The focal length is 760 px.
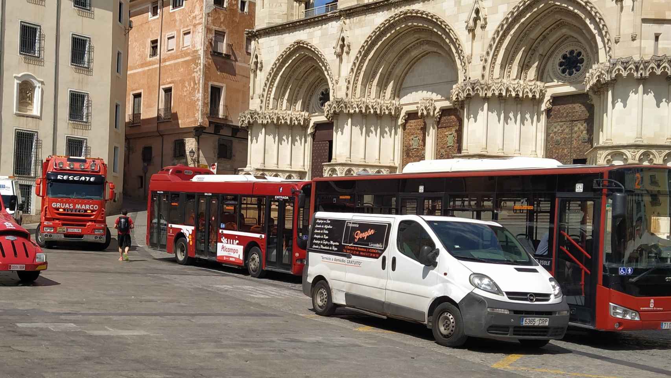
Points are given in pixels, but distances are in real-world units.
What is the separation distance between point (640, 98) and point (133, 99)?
35234mm

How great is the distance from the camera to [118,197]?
4128 cm

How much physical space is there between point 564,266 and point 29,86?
30.9 metres

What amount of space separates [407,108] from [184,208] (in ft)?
38.6

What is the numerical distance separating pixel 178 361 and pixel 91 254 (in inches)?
687

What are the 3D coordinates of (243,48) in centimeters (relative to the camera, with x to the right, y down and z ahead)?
(-568, -864, 4669)

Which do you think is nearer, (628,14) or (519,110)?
(628,14)

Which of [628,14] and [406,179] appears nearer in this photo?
[406,179]

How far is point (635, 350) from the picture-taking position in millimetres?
11352

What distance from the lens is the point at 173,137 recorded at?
46.1 meters

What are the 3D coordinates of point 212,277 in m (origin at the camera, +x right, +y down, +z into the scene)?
(-3.12, 2.24, 19.23)

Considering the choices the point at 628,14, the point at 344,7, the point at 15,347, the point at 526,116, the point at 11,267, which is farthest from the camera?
the point at 344,7

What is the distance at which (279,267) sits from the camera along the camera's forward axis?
1944 cm

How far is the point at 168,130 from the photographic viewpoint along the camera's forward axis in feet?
152

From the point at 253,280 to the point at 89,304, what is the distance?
7.22m

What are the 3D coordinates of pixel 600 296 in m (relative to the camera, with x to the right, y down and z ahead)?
(3.90, 1.58, 11.14)

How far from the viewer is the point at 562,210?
1203cm

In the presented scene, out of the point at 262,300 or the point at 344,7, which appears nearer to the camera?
the point at 262,300

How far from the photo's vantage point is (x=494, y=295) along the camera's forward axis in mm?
9898

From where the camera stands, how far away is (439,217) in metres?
11.4

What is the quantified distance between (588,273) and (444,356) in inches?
125

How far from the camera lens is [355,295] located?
12148mm

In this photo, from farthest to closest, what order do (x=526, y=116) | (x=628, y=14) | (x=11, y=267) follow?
(x=526, y=116) > (x=628, y=14) > (x=11, y=267)
